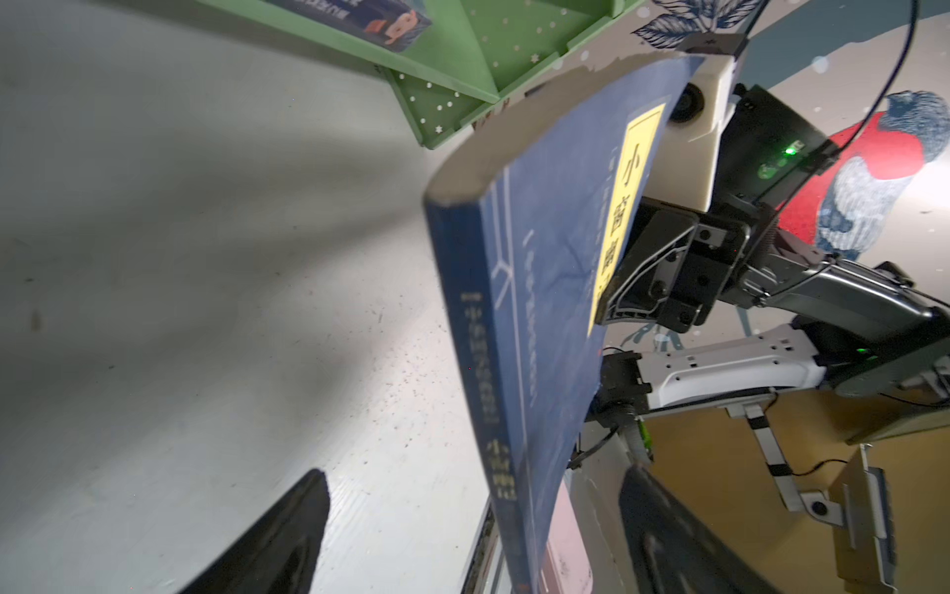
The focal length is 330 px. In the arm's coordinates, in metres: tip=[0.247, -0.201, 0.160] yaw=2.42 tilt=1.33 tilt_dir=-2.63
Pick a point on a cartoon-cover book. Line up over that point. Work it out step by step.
Cartoon-cover book: at (391, 23)
Spot straight below the gripper: (217, 529)
Gap right in the picture: about -0.068 m (measured parallel to the ground, though from here the point appears right of the landing spot)
Gap up in the picture: about 0.186 m
Picture right, in the arm's axes = (cos(yaw), sin(yaw)) = (cos(2.42), sin(2.42)) = (-0.751, 0.661)
Picture up, in the arm's axes = (-sin(yaw), cos(yaw)) = (-0.661, -0.751)
Move = gap right * picture right + gap up * picture up = -0.068 * (-0.751, 0.661) + 0.186 * (-0.661, -0.751) = (-0.072, -0.185) m
Goal = tip + move = (0.247, -0.201) + (-0.072, -0.185) = (0.175, -0.386) m
Distance to move = sqrt((-0.072)^2 + (-0.185)^2) = 0.199 m
Already lined up (within 0.02 m)? 0.199 >= 0.02, so no
